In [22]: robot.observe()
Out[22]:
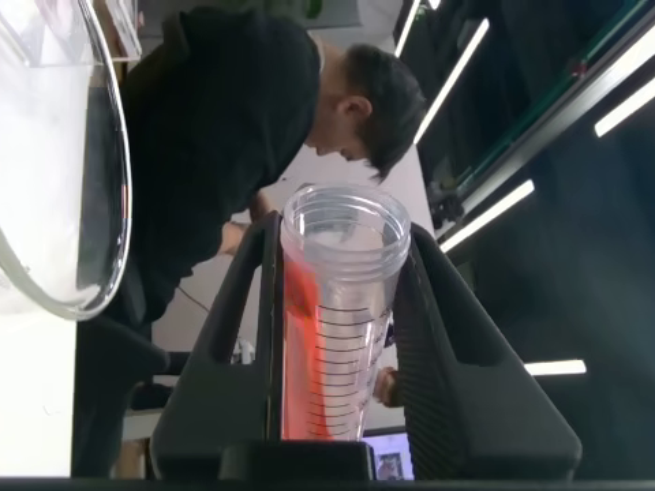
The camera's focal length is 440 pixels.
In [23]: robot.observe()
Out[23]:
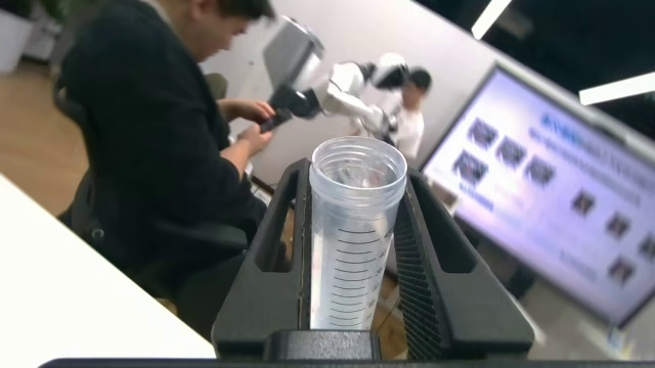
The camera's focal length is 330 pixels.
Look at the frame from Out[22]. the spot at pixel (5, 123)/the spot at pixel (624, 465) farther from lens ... The spot at pixel (624, 465).
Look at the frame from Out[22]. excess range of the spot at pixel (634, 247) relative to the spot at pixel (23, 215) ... 315 centimetres.
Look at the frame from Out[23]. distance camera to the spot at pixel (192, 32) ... 72 centimetres.
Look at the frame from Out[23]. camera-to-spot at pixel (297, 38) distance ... 182 centimetres.
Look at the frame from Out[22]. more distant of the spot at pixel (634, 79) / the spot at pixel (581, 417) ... The spot at pixel (581, 417).
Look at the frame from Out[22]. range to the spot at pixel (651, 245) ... 332 centimetres.
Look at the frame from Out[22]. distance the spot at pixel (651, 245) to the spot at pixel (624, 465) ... 173 centimetres.
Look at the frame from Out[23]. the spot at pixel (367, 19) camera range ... 271 centimetres.
